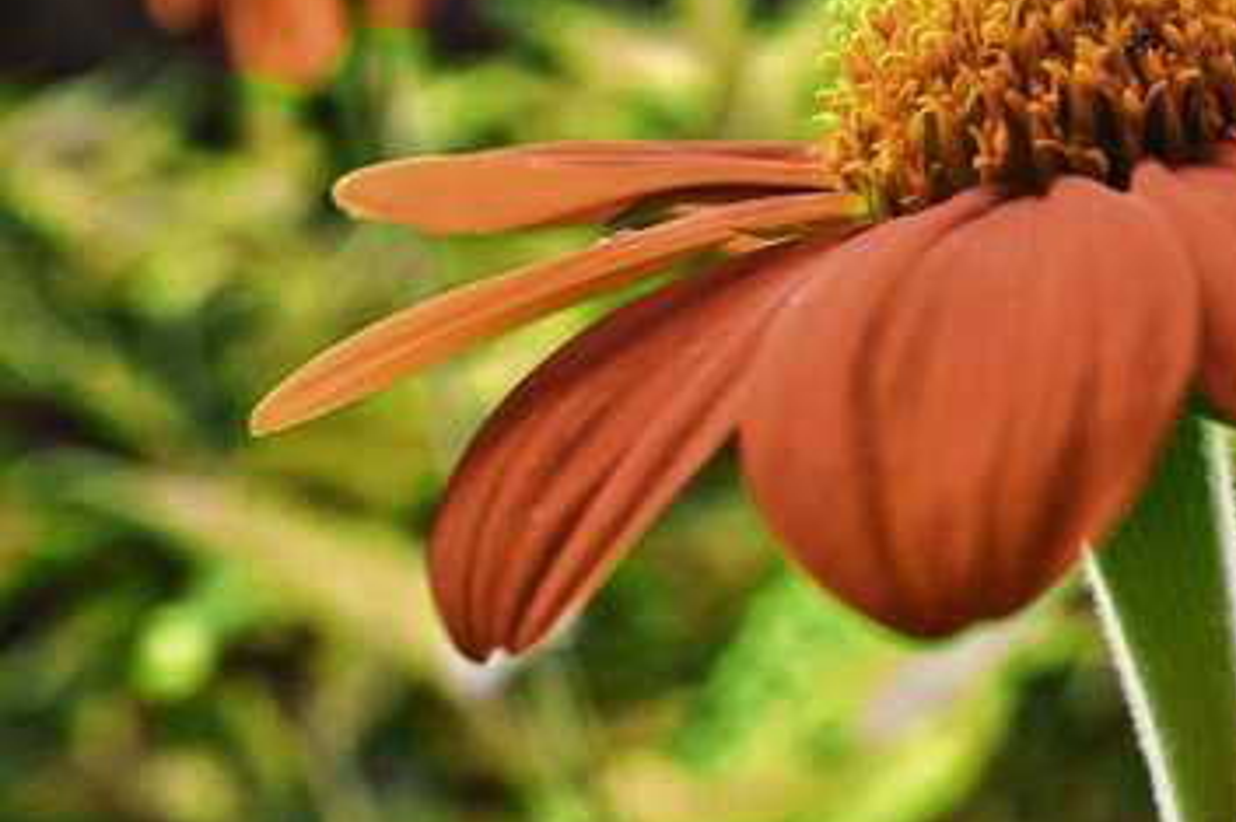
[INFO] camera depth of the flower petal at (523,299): 14.2 centimetres.
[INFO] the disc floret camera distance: 16.1 centimetres.
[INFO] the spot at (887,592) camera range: 11.8 centimetres.
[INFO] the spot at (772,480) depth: 12.3 centimetres.
